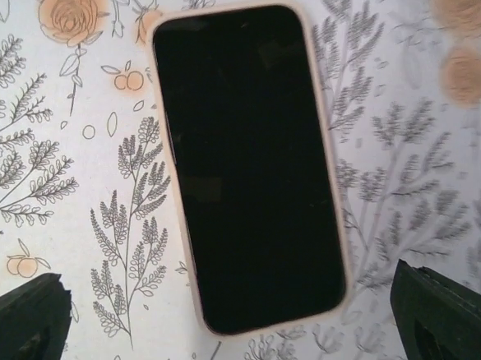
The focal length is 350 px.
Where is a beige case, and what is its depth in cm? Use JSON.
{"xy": [274, 2], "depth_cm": 17.2}
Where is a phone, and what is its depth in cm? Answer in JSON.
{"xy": [247, 142], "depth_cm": 16.9}
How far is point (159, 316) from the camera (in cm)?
17.0
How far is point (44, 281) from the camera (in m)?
0.086
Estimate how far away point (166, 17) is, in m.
0.167
